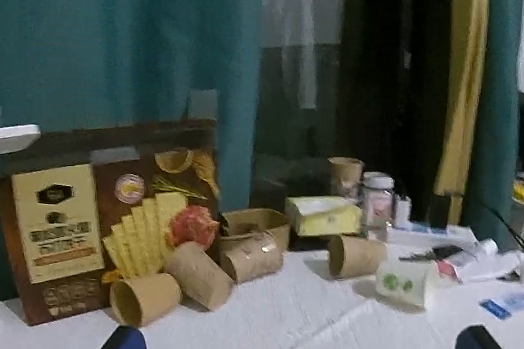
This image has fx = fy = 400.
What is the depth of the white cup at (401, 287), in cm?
60.0
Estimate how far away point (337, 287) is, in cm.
63.2
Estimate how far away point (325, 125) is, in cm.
151.5
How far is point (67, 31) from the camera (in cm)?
47.5
